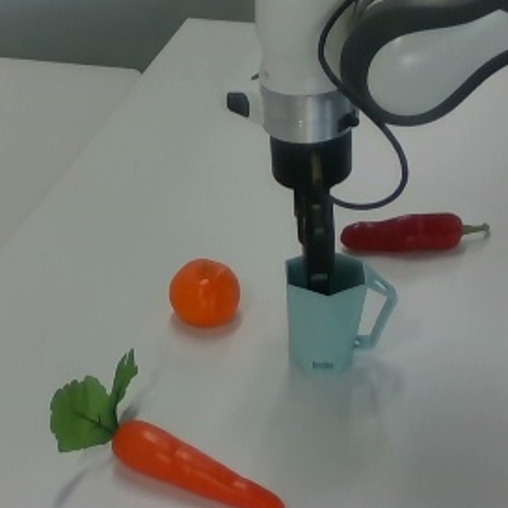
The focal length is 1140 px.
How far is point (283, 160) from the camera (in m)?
1.033
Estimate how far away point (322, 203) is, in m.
1.044
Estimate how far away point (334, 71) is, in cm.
96.5
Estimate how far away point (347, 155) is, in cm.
103.0
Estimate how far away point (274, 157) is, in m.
1.045
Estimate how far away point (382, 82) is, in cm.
85.8
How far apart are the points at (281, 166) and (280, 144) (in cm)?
2.2
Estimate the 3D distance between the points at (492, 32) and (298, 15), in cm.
16.4
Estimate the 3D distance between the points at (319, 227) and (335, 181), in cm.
4.6
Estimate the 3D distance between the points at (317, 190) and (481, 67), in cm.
21.9
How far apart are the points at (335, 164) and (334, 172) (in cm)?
0.7
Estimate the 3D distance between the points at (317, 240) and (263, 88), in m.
0.147
